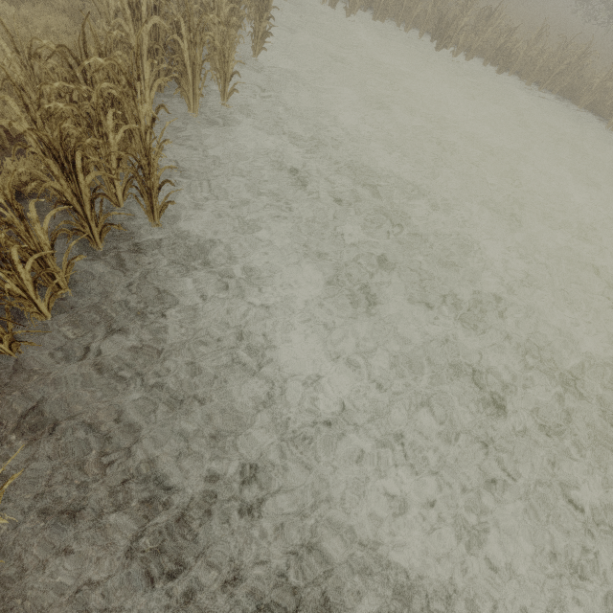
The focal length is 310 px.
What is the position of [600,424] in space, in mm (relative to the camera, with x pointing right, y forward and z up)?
(4759, 4969, -1918)

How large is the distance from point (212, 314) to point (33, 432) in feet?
7.00

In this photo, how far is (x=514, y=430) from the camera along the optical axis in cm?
448

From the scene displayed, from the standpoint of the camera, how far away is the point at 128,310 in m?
3.89

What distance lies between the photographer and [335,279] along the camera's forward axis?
5.15m

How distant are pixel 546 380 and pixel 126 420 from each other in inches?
247

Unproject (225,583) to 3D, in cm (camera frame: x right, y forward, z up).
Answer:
(-73, 277, -251)

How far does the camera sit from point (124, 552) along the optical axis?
271 cm

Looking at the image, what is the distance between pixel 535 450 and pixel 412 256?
367cm

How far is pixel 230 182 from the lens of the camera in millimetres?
5711

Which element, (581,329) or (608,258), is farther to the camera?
(608,258)

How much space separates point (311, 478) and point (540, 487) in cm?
319

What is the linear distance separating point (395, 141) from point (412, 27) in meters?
9.90

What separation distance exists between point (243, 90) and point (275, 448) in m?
8.30

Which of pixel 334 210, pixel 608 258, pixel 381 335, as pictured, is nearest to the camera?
pixel 381 335

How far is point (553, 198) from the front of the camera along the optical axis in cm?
939

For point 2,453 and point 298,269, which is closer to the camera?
point 2,453

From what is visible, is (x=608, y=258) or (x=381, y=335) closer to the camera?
(x=381, y=335)

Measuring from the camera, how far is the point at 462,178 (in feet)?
27.8

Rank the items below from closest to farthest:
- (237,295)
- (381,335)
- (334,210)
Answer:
(237,295)
(381,335)
(334,210)

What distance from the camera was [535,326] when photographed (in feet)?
19.4

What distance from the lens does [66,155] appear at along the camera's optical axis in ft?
10.2

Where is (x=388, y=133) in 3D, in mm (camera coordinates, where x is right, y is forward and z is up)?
(2321, 8688, 4900)
